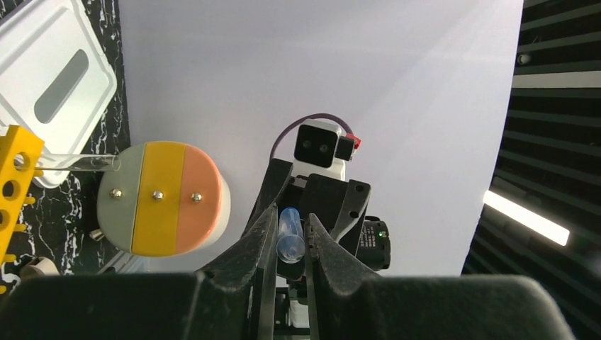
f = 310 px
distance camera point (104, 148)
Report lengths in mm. 642 mm or so.
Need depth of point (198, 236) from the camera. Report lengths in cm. 59.1 cm from the camera.
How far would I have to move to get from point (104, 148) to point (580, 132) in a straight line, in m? Approximately 2.275 m.
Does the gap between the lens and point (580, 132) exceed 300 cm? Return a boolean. False
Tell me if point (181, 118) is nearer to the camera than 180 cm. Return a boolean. True
